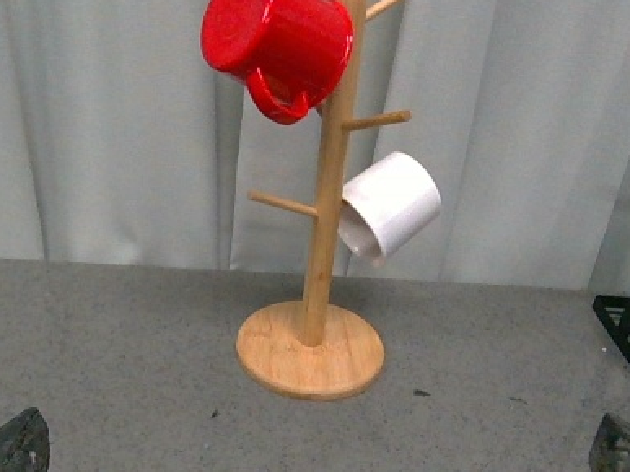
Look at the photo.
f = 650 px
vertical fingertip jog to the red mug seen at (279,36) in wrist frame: Up: 1.9 cm
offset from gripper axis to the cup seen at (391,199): Right: 9.4 cm, down: 10.4 cm
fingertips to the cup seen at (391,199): 41.7 cm
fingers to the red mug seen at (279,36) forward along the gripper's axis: 32.1 cm
